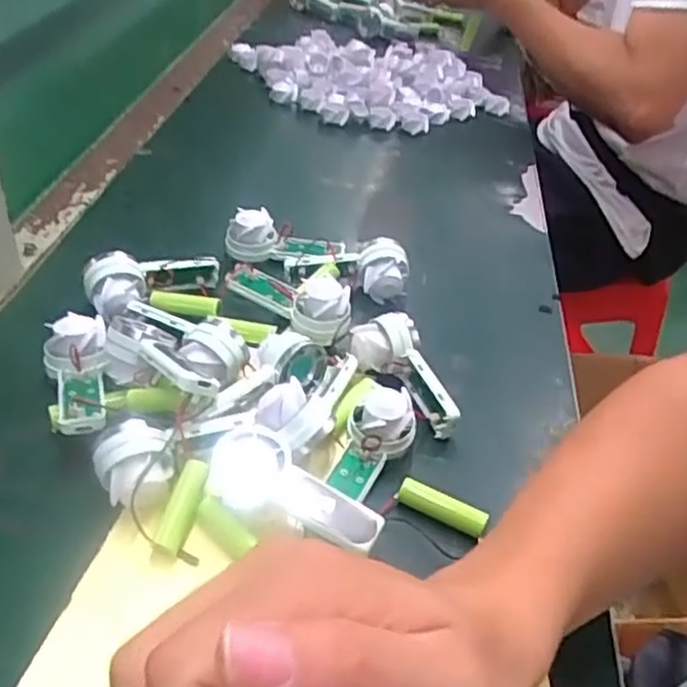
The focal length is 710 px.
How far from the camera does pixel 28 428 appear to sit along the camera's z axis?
0.409 meters

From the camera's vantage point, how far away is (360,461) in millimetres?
409

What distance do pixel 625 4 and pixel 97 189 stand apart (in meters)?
0.787

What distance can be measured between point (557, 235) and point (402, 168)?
1.119ft

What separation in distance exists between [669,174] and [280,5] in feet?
1.893

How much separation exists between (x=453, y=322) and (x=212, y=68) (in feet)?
1.578

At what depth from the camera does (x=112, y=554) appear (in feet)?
1.172

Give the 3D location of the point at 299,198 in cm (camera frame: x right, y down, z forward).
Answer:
(-4.1, -13.4, 65.8)

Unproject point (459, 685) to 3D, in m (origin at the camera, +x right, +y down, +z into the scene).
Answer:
(0.029, 0.085, 0.176)

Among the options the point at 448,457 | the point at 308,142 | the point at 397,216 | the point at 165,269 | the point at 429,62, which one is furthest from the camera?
the point at 429,62

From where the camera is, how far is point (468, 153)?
759 millimetres

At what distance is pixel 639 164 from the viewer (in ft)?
3.018

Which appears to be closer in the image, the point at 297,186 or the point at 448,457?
the point at 448,457

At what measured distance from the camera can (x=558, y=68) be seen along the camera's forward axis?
783 mm

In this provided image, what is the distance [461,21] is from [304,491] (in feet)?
2.886

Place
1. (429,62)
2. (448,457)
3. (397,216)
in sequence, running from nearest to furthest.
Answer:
(448,457) → (397,216) → (429,62)

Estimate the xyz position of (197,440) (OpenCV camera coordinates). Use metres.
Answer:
(-0.080, 0.053, 0.391)

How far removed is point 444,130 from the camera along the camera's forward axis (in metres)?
0.783

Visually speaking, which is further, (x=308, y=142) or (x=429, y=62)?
(x=429, y=62)

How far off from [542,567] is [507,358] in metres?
0.266

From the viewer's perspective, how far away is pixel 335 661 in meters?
0.164

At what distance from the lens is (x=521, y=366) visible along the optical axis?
0.501 m

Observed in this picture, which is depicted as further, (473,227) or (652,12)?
(652,12)
